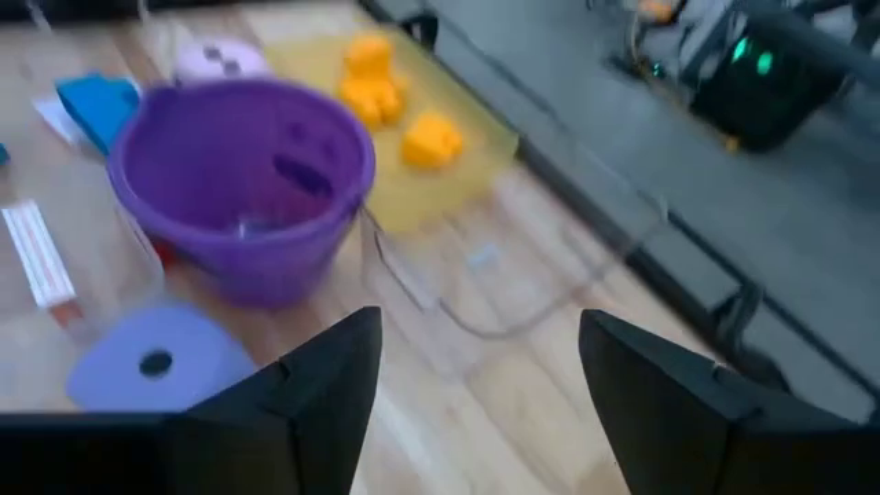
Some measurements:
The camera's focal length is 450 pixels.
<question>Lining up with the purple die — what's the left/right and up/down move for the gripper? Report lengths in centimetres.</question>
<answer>18 cm left and 10 cm down in the tool frame.</answer>
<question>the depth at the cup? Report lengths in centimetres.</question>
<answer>Depth: 40 cm.</answer>
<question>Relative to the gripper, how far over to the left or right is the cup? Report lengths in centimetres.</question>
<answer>Best guess: 18 cm left.</answer>
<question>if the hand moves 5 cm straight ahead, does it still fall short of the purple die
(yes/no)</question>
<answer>yes</answer>
